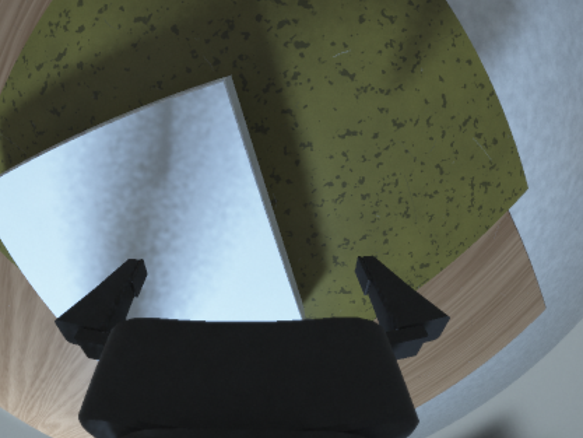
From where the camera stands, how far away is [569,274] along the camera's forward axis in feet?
5.44

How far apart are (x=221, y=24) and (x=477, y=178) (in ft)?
0.70

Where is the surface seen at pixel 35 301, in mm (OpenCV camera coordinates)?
(-268, 101, 227)

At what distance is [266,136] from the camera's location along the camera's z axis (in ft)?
0.56

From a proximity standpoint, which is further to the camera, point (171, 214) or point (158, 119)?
point (171, 214)

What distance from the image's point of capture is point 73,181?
0.429ft

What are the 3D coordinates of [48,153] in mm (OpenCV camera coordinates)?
(-133, -31, 120)

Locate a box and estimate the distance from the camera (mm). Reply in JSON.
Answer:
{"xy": [153, 210], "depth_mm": 145}

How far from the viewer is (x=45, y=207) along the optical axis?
0.14 meters

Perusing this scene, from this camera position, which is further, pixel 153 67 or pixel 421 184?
pixel 421 184

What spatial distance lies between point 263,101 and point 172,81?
0.05m

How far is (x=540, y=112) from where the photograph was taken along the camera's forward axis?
0.93 meters

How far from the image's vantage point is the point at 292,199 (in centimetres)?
19.3

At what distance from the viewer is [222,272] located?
0.17 m

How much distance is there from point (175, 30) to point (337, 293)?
22.5cm

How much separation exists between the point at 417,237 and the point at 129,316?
22.7 centimetres

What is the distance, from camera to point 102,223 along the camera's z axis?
0.15m
